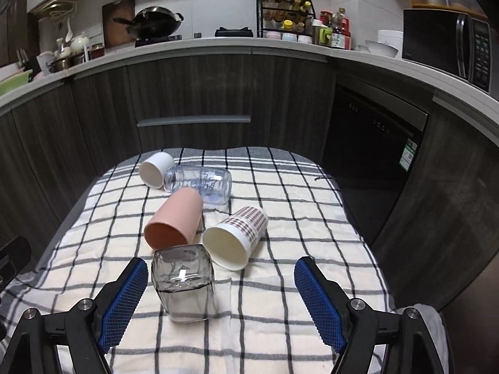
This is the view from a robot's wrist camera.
What does the pink cup at [174, 222] measure across? In millimeters, please. Return JSON.
Answer: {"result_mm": 70}
How long is the plaid paper cup at [235, 236]? In millimeters, please. Return JSON.
Answer: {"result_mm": 102}
What would you say the width of the plaid paper cup at [235, 236] is? In millimeters, please. Return JSON.
Answer: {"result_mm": 65}
Okay, the pink cup at [174, 222] versus the checked cloth: which one's closer to the camera? Return JSON.
Answer: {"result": "pink cup"}
How long would a straight line from the white cup at [156, 169] to the plaid paper cup at [235, 236] be? In millimeters, please. Return JSON.
Answer: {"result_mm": 256}
Let me know the length of the pink cup at [174, 222]. In millimeters, please. Return JSON.
Answer: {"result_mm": 122}
